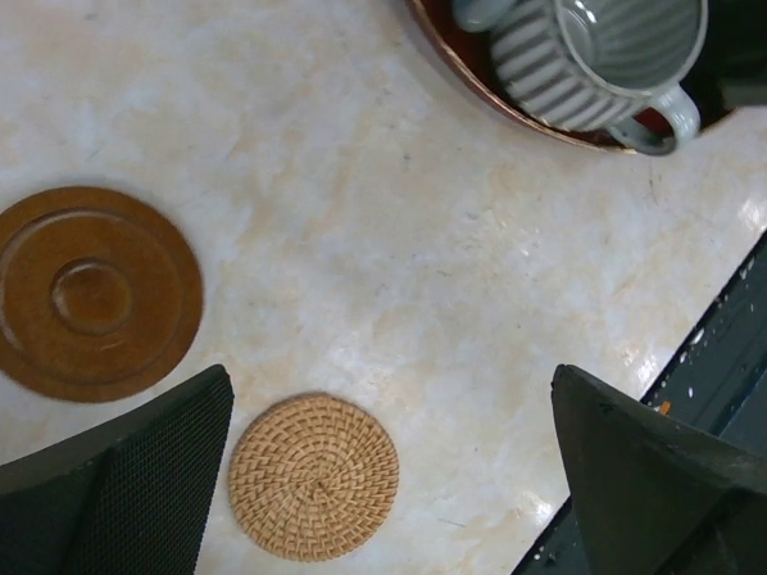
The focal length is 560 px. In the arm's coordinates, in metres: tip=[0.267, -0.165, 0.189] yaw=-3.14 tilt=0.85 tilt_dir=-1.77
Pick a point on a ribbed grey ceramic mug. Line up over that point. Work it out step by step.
Ribbed grey ceramic mug: pixel (636, 35)
Where the gripper would land: (322, 328)
Error right in the image ~ 0.171 m
Error up in the image ~ 0.167 m
Image right, in the arm's axes = (cos(yaw), sin(yaw)) = (cos(-3.14), sin(-3.14)) = (-1.000, -0.002)
Image up, in the arm's axes = (-sin(yaw), cos(yaw)) = (0.002, -1.000)
Move = error right * image right + error up * image up = 0.171 * (-1.000, -0.002) + 0.167 * (0.002, -1.000) = (-0.171, -0.167) m
Goal = tip + move = (0.267, -0.165) + (-0.171, -0.167) = (0.096, -0.332) m
Length of the move = sqrt((-0.171)**2 + (-0.167)**2) = 0.239 m
Lined up already (within 0.02 m)? 0.239 >= 0.02, so no
